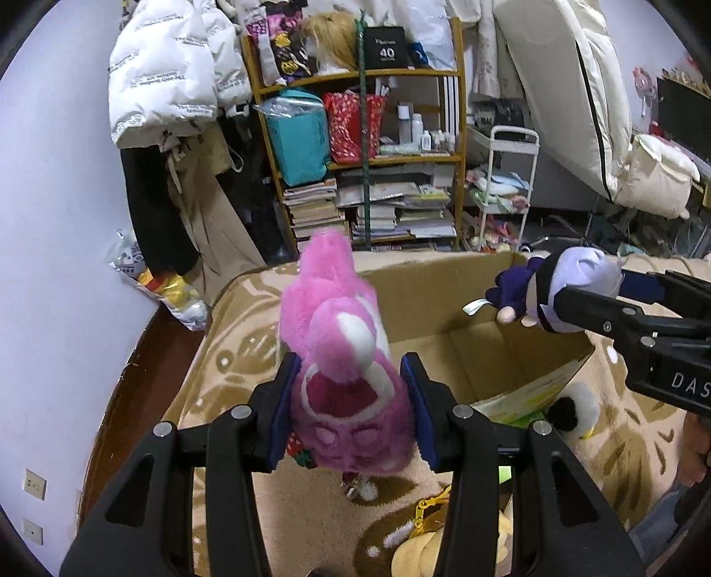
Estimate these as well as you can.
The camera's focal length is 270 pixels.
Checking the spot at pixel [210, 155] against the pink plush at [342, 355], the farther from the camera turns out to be the spot at pixel [210, 155].
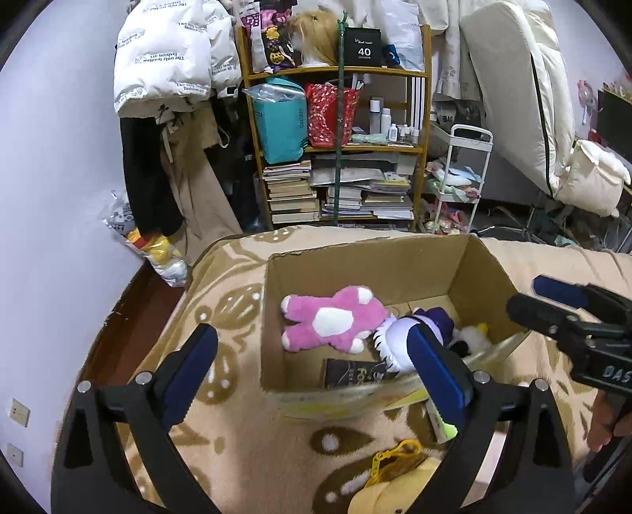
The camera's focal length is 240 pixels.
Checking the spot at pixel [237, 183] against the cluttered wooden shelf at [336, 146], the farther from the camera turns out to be the spot at pixel [237, 183].
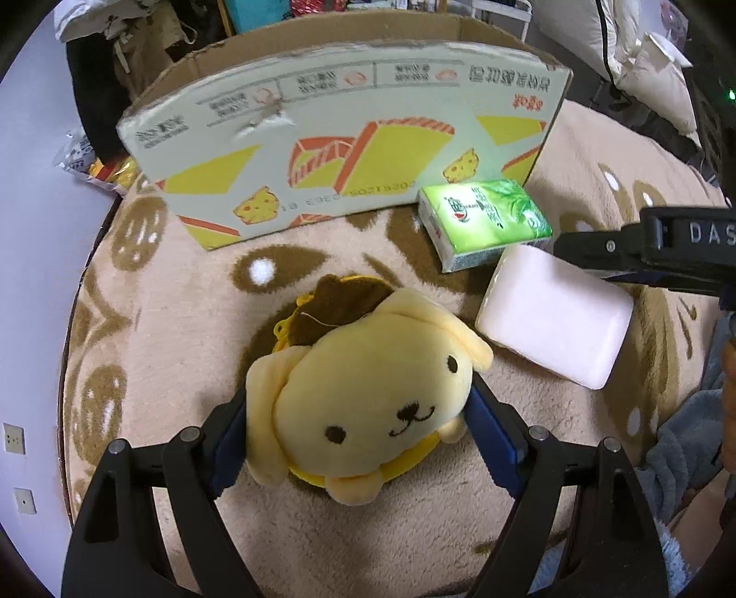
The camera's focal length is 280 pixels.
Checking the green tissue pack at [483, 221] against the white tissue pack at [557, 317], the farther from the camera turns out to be the green tissue pack.
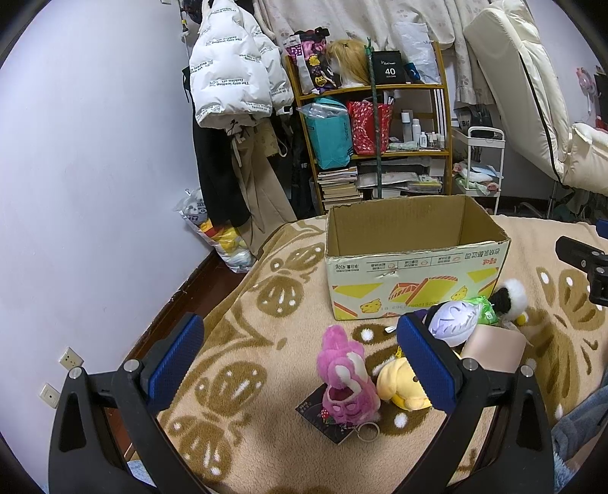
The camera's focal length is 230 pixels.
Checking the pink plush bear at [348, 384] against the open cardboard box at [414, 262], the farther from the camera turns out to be the open cardboard box.
